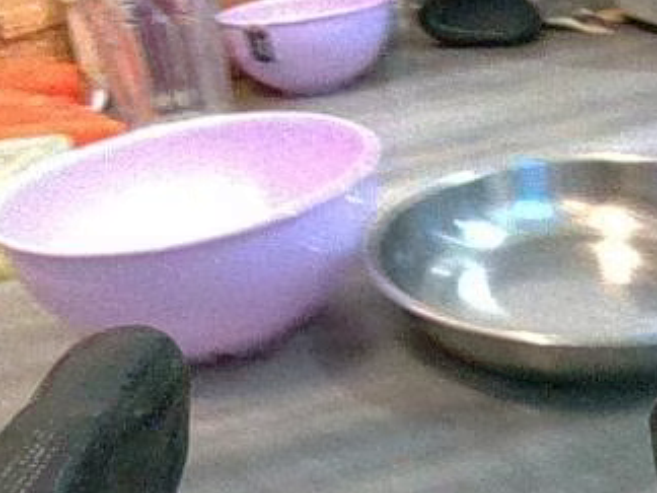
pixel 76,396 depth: 8.1 centimeters
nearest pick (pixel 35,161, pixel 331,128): Pixel 331,128
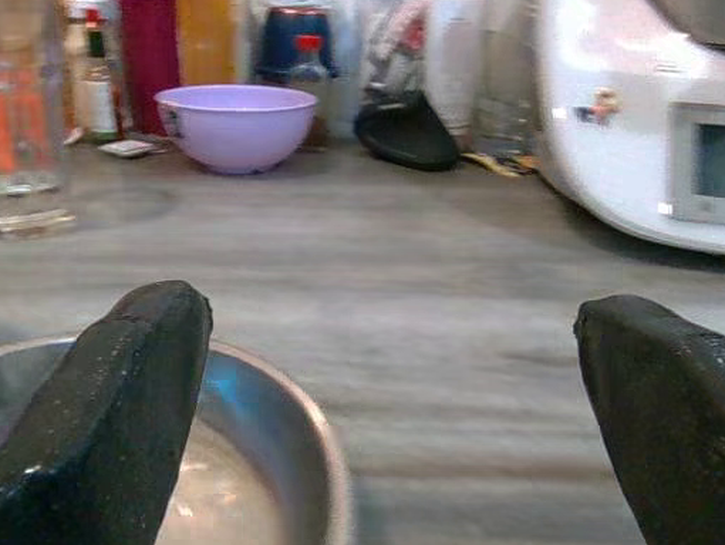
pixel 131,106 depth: 60.7 centimeters
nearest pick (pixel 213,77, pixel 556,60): Pixel 556,60
